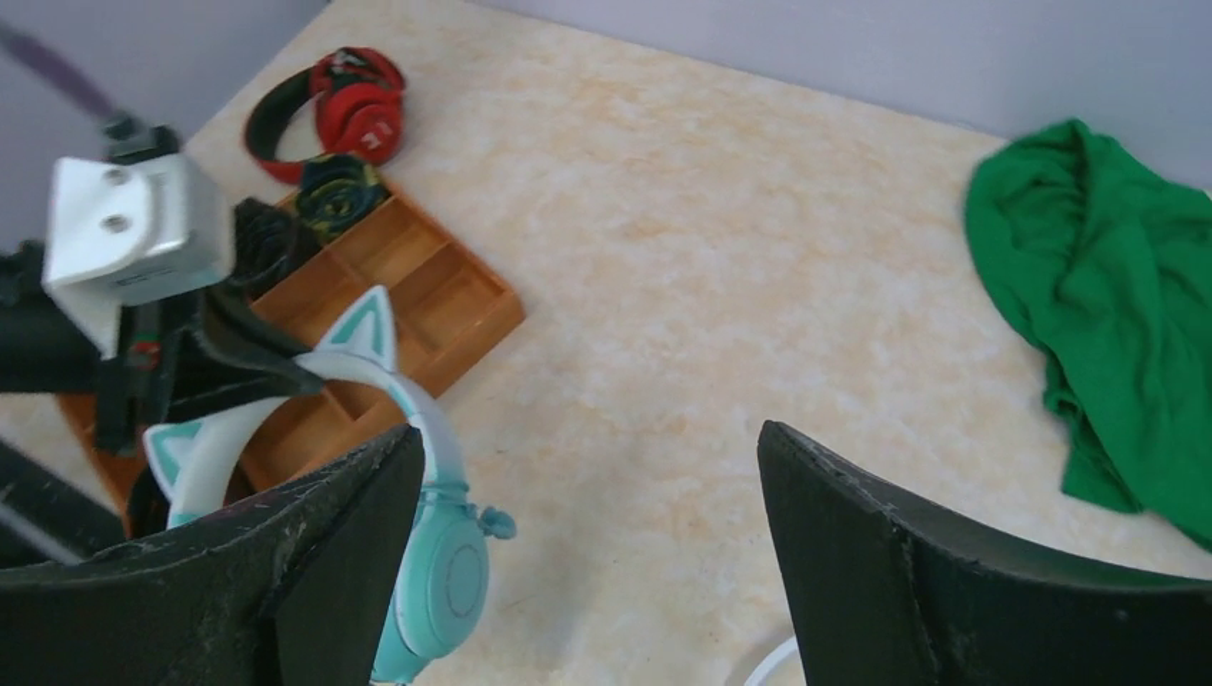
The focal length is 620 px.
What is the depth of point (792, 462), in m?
0.124
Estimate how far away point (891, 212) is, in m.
0.597
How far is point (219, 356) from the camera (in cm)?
27.2
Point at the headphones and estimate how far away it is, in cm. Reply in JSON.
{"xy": [355, 85], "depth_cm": 62.1}
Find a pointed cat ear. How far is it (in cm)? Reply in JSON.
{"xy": [359, 336], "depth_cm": 33.3}
